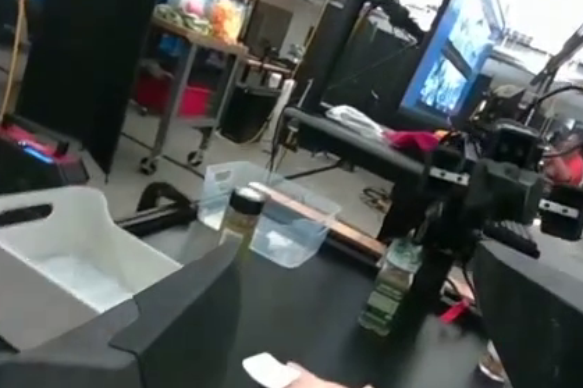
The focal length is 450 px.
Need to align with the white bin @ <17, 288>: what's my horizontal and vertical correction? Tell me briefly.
23.5cm to the left and 13.3cm down, then it's aligned.
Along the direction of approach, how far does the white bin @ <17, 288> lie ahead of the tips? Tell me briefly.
18.6cm forward.
